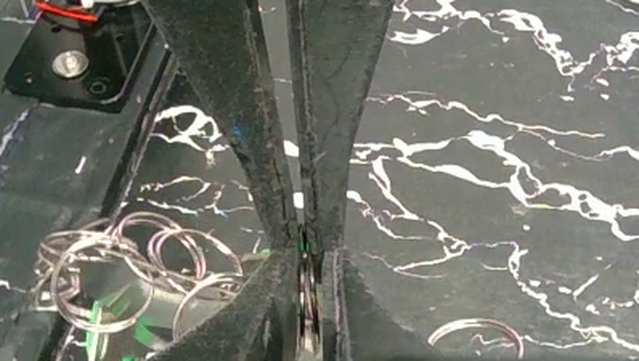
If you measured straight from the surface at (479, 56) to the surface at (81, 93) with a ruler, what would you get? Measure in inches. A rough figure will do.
9 in
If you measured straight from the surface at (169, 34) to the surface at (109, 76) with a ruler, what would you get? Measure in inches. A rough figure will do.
12 in
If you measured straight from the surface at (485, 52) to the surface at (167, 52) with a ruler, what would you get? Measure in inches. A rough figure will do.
8 in
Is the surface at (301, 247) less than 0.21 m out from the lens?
yes
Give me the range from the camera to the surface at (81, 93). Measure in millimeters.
396 mm
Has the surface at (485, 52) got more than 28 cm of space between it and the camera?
yes
